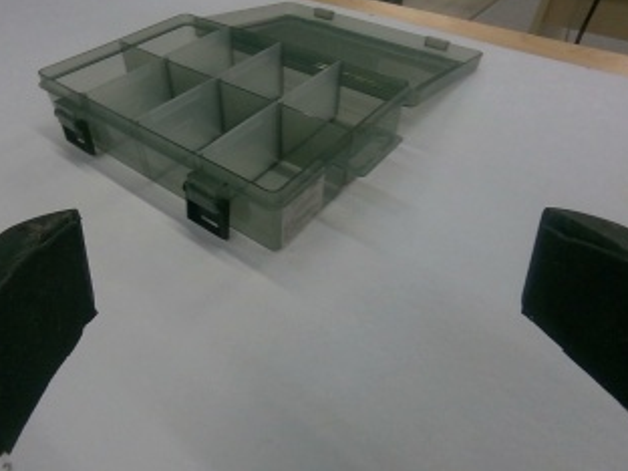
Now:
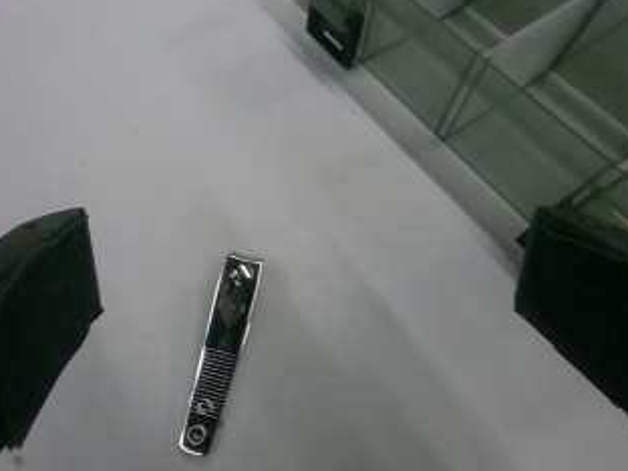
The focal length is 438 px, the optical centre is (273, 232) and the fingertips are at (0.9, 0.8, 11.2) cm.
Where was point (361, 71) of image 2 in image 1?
[105, 156]
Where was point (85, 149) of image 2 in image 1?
out of view
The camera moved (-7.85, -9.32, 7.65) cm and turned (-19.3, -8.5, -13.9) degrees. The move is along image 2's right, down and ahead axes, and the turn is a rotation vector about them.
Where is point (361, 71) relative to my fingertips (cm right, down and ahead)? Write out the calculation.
Same point in image 1: (105, 156)
Lens distortion: small
Corrected for the turn = (105, 156) rotated by (19.3, 8.5, 13.9) degrees = (202, -40)
Shift in x = 202 - 361 = -159 px
Pixels from centre = 202 - 273 = -71 px
Depth = (focal length * move right - pixels from centre * move ahead) / shift = (438 * (-7.85) - (-71) * 7.65) / (-159) = (-3438.3 - (-543.15)) / (-159) = -2895.15 / (-159) = 18.2 cm
Right of the camera = (x - centre x) * depth / focal length = (361 - 273) * 18.2 / 438 = 3.7 cm
Down from the camera = (y - centre y) * depth / focal length = (71 - 232) * 18.2 / 438 = -6.7 cm
Offset = (right, down, depth) - fingertips = (3.7, -6.7, 18.2) - (0.9, 0.8, 11.2) = (2.8, -7.5, 7.0) cm
Between the fingers? no
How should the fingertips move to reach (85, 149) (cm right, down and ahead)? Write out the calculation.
Same point in image 1: out of view, so can't triangulate
Depth: about 16.4 cm
Right of the camera = (x - centre x) * depth / focal length = (85 - 273) * 16.4 / 438 = -7.0 cm
Down from the camera = (y - centre y) * depth / focal length = (149 - 232) * 16.4 / 438 = -3.1 cm
Offset = (right, down, depth) - fingertips = (-7.0, -3.1, 16.4) - (0.9, 0.8, 11.2) = (-7.9, -3.9, 5.2) cm
Between the fingers? no
